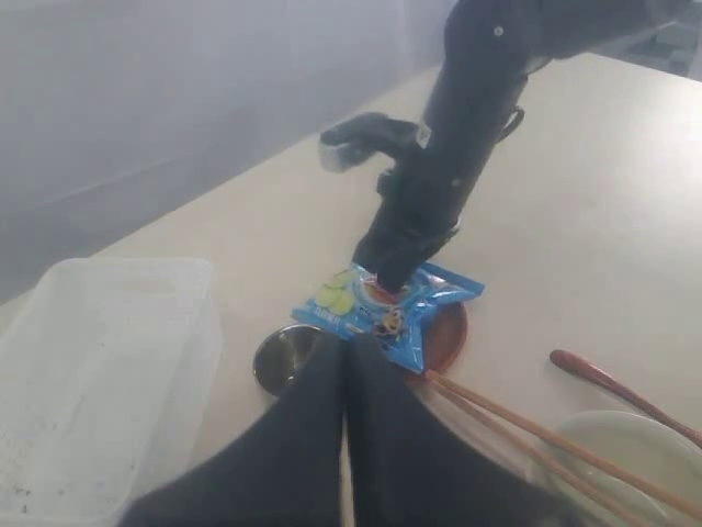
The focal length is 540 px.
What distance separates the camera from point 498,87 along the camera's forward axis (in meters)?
0.32

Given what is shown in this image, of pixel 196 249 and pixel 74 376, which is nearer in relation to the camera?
pixel 74 376

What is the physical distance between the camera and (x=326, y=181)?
0.71m

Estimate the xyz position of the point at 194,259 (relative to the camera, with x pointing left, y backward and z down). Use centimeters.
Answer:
(14.4, -50.6, 1.9)

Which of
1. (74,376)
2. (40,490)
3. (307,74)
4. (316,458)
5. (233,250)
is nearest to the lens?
(316,458)

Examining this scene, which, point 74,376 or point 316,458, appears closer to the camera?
point 316,458

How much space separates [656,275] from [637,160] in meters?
0.21

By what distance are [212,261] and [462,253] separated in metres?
0.28

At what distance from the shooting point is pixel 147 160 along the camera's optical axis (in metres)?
0.89

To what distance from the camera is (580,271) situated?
1.814 ft

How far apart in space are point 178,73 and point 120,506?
2.251 ft

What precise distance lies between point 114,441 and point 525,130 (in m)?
0.64

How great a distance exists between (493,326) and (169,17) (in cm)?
64.5

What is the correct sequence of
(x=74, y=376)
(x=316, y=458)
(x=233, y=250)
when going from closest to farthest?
1. (x=316, y=458)
2. (x=74, y=376)
3. (x=233, y=250)

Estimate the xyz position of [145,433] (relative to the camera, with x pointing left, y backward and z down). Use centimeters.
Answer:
(17.1, -45.7, 16.2)

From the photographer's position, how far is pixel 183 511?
0.174ft

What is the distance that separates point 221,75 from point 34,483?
66.9cm

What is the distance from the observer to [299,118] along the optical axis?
41.47 inches

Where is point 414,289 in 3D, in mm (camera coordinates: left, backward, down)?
(-62, -513, 47)

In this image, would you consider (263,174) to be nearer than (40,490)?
No

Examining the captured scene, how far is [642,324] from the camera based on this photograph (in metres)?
0.49

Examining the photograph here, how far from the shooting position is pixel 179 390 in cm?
40.7

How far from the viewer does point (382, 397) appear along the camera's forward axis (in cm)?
8.8
